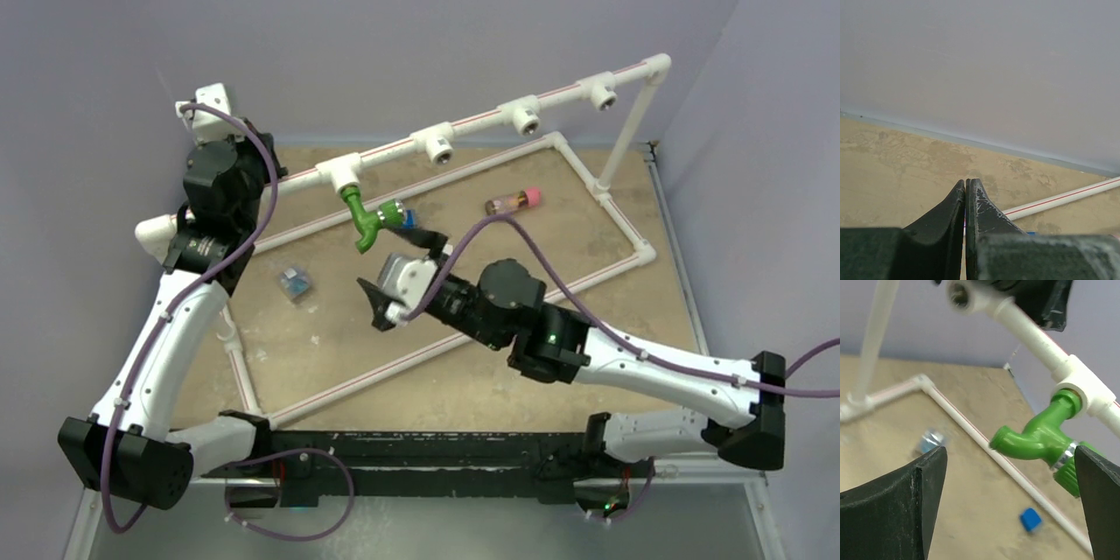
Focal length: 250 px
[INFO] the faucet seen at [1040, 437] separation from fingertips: 0.044m.
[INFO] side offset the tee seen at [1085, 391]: Right by 0.067m.
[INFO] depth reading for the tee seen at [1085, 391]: 0.230m.
